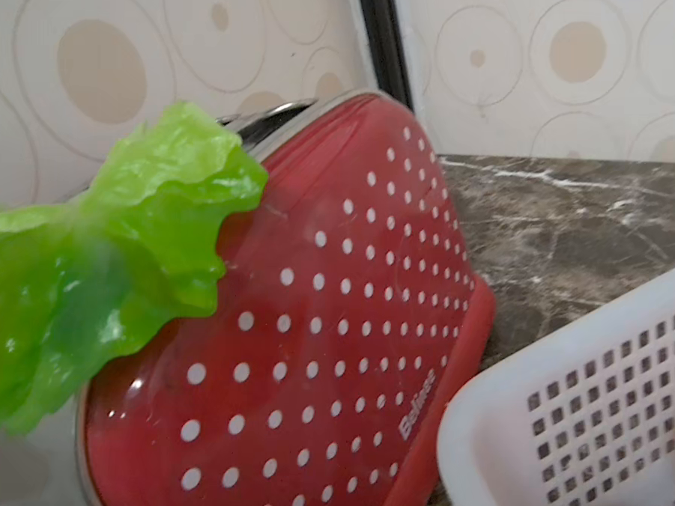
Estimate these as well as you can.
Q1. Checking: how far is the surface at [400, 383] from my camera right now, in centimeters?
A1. 25.4

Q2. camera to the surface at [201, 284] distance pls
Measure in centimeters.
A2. 15.3

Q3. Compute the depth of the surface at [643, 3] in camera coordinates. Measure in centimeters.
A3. 45.2

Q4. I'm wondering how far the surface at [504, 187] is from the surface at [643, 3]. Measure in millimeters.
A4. 210

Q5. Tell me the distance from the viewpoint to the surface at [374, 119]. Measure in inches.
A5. 10.2

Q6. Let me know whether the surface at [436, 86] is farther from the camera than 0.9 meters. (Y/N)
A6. N

